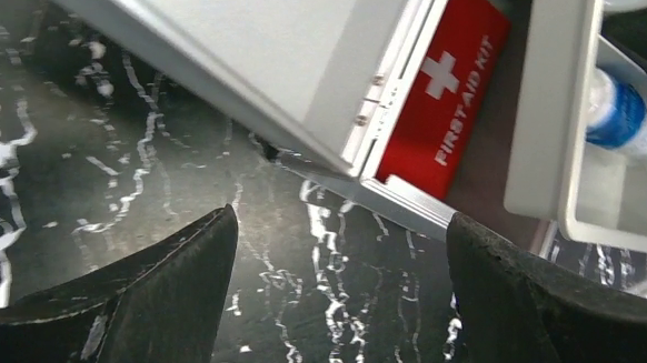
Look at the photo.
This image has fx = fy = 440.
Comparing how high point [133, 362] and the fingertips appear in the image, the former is lower.
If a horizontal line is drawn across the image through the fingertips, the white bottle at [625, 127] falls above it.
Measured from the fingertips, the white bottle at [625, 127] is 159mm away.
